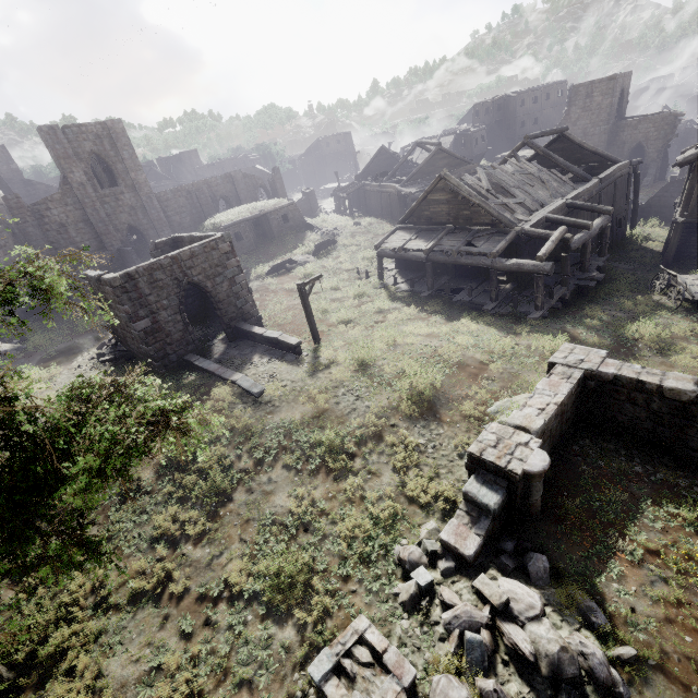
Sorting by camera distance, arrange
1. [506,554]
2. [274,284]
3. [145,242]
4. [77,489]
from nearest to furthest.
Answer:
[77,489]
[506,554]
[274,284]
[145,242]

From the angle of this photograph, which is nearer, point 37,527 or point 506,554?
point 37,527

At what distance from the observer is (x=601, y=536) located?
8.26m

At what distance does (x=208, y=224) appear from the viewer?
107 feet

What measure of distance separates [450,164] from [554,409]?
32.3 meters

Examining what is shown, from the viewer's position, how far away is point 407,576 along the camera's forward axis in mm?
7984

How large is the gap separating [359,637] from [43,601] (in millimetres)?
7694

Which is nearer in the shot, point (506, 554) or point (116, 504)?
point (506, 554)

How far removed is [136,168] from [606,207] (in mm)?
36381

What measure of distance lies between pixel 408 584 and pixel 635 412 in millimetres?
8168

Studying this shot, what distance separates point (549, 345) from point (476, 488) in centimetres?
901

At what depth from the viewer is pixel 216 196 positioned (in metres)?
37.4

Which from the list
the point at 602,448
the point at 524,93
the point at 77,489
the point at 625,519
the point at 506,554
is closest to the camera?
the point at 77,489

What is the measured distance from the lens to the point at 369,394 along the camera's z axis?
524 inches

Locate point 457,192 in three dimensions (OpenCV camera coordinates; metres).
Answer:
(6.29, -9.07, 20.23)

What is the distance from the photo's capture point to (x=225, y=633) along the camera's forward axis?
7.37m

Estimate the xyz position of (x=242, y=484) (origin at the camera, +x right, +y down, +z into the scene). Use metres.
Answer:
(-3.27, 4.17, 10.72)

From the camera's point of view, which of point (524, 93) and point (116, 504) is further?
point (524, 93)

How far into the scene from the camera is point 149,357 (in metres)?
16.6

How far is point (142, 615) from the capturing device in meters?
7.88

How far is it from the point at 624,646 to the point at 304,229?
3589cm

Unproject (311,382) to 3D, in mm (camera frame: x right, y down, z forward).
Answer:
(-1519, 1343, 14086)

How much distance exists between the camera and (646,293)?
18609mm
